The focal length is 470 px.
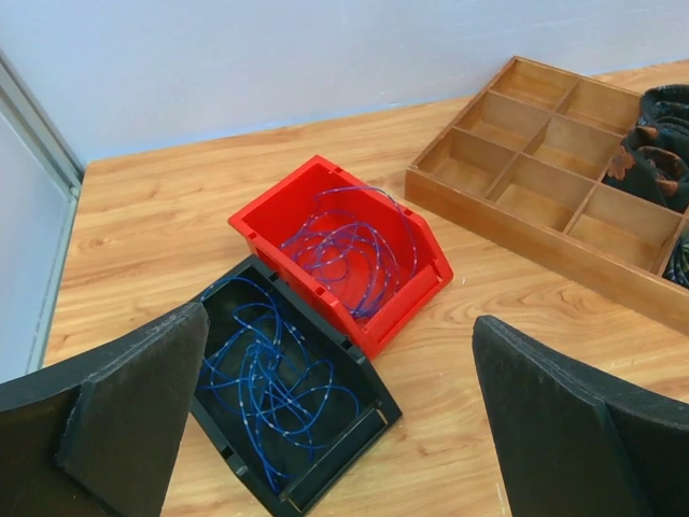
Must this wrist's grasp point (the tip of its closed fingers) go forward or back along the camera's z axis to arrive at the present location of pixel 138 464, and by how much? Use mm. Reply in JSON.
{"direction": "back", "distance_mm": 46}

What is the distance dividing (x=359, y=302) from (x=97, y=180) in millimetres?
393

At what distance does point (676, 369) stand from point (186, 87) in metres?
0.600

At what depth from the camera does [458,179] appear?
21.76 inches

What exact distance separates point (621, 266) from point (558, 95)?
29.7 cm

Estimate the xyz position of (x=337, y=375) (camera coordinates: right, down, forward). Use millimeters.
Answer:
(-6, 102, 404)

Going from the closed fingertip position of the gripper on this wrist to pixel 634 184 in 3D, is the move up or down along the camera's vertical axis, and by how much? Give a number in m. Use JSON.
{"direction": "up", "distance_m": 0.092}

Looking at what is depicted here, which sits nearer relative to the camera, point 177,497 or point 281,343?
point 177,497

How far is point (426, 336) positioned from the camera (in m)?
0.438

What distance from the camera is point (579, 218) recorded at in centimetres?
50.2

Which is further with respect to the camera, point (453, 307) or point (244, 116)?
point (244, 116)

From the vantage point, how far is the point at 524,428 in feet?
0.351

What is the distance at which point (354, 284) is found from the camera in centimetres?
47.4

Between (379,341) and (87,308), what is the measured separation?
311 mm

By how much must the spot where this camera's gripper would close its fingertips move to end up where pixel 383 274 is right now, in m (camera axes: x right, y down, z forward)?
(0.042, -0.004, 0.330)

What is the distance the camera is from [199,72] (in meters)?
0.563

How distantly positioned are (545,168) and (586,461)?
472mm

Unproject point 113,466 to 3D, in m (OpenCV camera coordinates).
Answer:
(-0.046, 0.042, 0.092)

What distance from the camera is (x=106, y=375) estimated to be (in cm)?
8.9

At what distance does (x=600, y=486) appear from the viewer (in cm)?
7.6

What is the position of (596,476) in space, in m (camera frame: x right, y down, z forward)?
(0.042, 0.037, 0.077)

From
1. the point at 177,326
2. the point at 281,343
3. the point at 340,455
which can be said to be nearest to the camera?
the point at 177,326

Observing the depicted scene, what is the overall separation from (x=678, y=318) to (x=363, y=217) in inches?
11.91

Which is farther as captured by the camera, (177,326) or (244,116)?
(244,116)

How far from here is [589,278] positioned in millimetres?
447

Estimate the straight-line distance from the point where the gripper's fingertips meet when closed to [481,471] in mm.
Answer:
284

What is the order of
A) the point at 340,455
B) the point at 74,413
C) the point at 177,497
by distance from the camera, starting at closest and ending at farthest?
the point at 74,413, the point at 340,455, the point at 177,497
